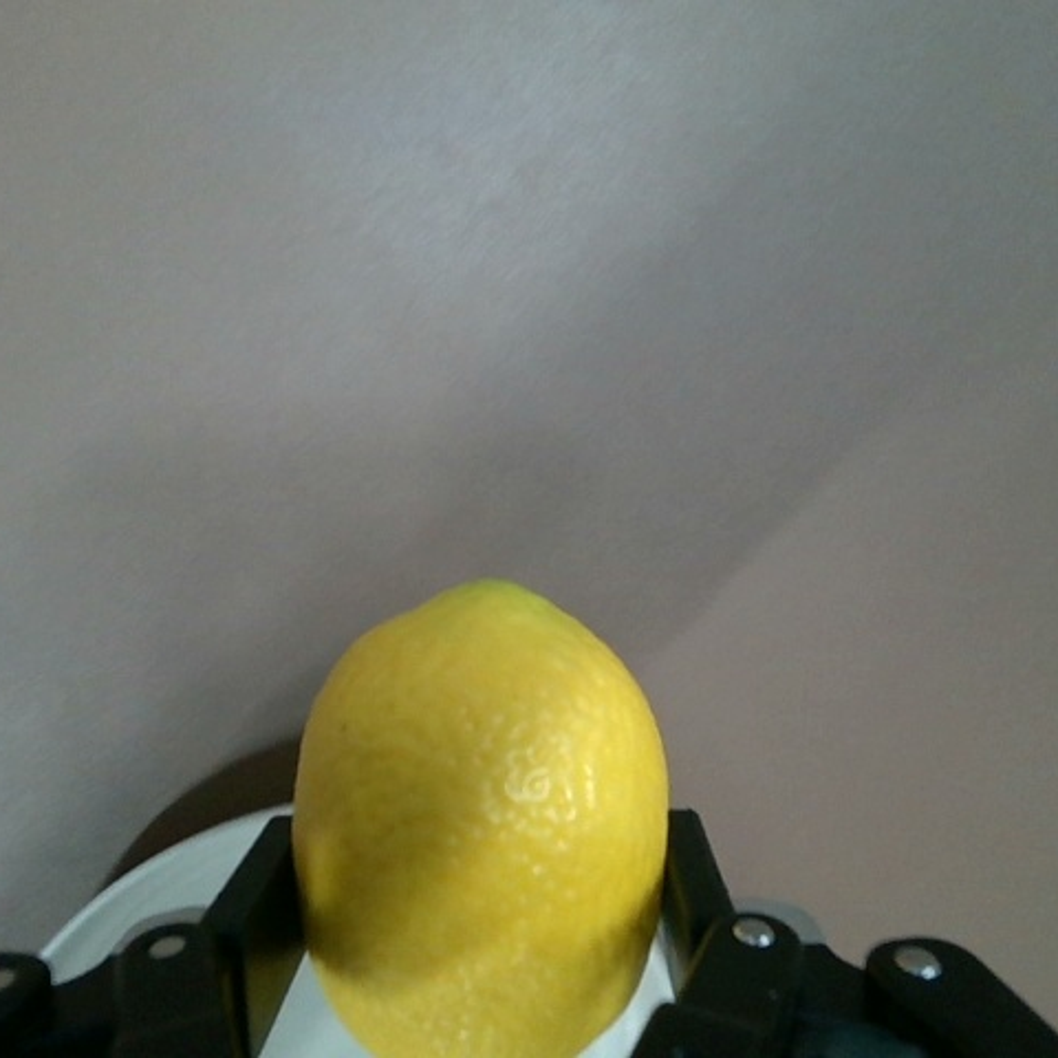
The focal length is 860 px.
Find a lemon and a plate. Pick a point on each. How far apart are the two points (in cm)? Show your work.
Lemon: pixel (483, 772), depth ≈ 12.3 cm
Plate: pixel (170, 887), depth ≈ 23.8 cm
Difference across the image ≈ 11.6 cm
Depth difference = 23.8 − 12.3 = 11.5 cm
Distance = √(difference across the image² + depth difference²) = √(11.6² + 11.5²) = 16.3 cm
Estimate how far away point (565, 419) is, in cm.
25.0
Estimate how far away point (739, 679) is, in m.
0.275
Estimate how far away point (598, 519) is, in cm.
25.7
